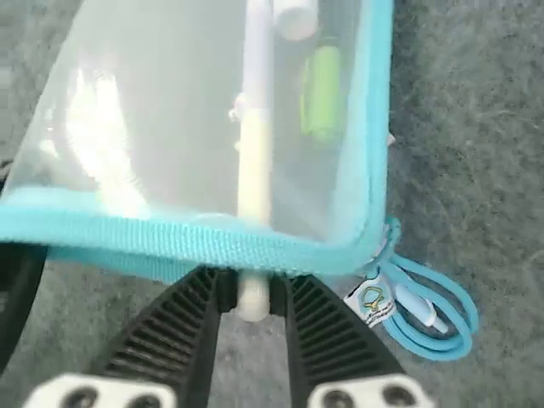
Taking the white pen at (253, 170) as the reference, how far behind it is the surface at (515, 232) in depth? 72 millimetres.
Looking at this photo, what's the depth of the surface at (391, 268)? 212 millimetres.
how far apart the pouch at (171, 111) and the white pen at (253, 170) 75 millimetres.
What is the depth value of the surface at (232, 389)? 225 millimetres.
